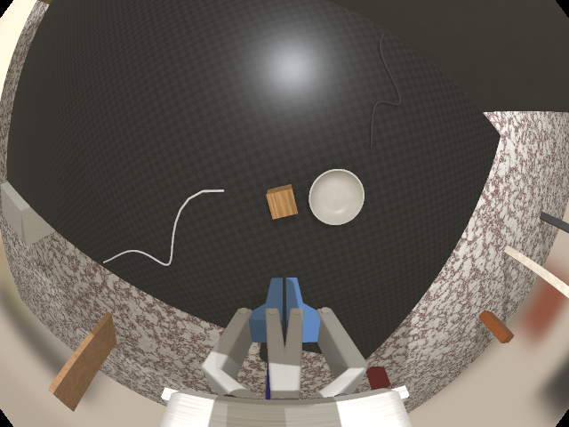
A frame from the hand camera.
From the lens, the block at (282, 201) is about 35.1 cm away.
For the bowl at (336, 197) versus the spot at (515, 225), closer to the camera is the bowl at (336, 197).
The spot at (149, 190) appears at a camera distance of 38.5 cm.
The spot at (145, 308) is at a depth of 151.0 cm.
The range from the camera to the spot at (209, 110) is 34.2 cm.
The distance between the lens and the spot at (270, 139) is 36.1 cm.
